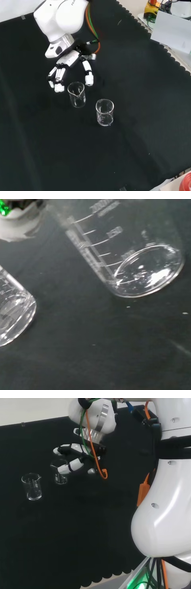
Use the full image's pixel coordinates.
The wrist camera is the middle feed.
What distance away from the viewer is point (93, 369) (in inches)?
6.16

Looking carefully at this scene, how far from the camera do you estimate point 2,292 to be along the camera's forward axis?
0.738ft

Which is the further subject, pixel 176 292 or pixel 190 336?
pixel 176 292

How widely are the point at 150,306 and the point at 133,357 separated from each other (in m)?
0.040

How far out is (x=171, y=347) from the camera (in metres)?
0.139

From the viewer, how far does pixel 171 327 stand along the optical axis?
0.148 meters

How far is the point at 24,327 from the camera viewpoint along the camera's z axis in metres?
0.230

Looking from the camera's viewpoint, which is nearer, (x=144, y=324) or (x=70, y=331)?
(x=144, y=324)

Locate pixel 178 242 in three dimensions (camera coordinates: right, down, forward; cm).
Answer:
(6.7, -4.3, 20.0)

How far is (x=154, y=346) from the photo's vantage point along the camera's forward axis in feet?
0.474

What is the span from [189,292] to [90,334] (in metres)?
0.075

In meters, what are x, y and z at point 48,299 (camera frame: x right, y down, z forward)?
(-0.048, 0.005, 0.247)

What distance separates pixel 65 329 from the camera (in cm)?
19.8

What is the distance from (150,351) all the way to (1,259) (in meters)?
0.359

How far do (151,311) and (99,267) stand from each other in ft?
0.163

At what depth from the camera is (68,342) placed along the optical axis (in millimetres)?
186

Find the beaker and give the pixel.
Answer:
(132, 250)

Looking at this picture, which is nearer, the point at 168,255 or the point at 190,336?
the point at 190,336
